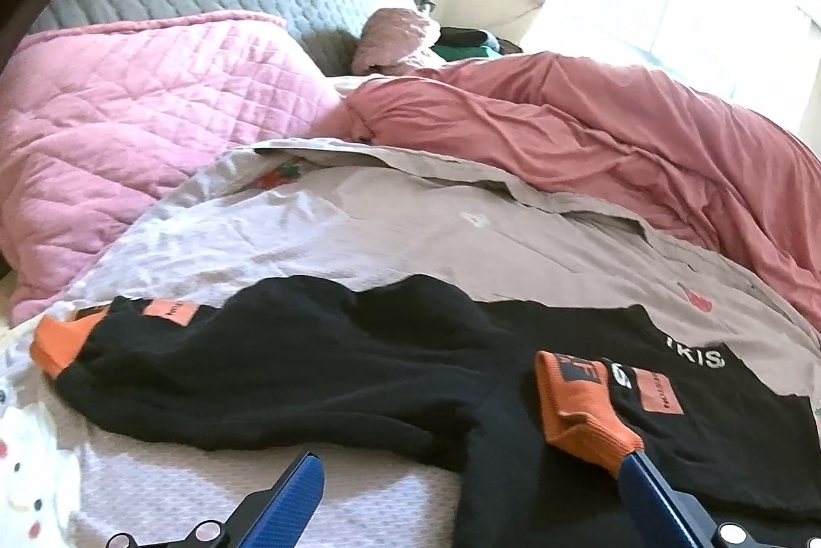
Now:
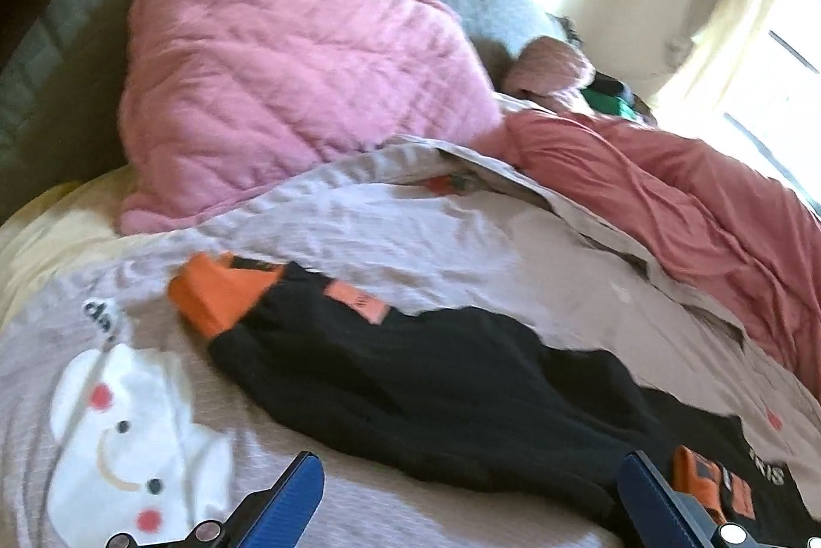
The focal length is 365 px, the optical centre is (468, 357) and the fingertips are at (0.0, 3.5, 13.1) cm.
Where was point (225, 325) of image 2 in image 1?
[63, 366]
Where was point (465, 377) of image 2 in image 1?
[249, 345]
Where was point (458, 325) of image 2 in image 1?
[250, 300]
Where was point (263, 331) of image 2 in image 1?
[90, 361]
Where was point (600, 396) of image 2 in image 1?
[419, 323]
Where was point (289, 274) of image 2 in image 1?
[113, 308]
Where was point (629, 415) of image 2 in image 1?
[456, 334]
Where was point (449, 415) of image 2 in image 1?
[234, 384]
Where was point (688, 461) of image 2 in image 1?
[549, 365]
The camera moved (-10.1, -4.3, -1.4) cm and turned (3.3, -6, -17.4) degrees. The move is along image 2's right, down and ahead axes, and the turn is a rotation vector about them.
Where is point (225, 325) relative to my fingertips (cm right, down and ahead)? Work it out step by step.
Match in image 1: (63, 366)
Lens distortion: too large to triangulate
Depth by eye ≈ 15.4 cm
Right of the camera ≈ -12.3 cm
Down from the camera ≈ -1.6 cm
From the fingertips = (right, down, depth) − fingertips = (-12.3, -1.6, 15.4) − (0.0, 3.5, 13.1) = (-12.3, -5.1, 2.3) cm
Between the fingers? no
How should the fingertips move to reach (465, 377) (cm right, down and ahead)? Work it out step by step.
Match in image 1: (249, 345)
Lens distortion: too large to triangulate
Depth by eye ≈ 21.3 cm
Right of the camera = (x − centre x) × depth ÷ focal length = (465 − 468) × 21.3 ÷ 365 = -0.2 cm
Down from the camera = (y − centre y) × depth ÷ focal length = (377 − 357) × 21.3 ÷ 365 = 1.2 cm
From the fingertips = (right, down, depth) − fingertips = (-0.2, 1.2, 21.3) − (0.0, 3.5, 13.1) = (-0.2, -2.3, 8.2) cm
Between the fingers? no
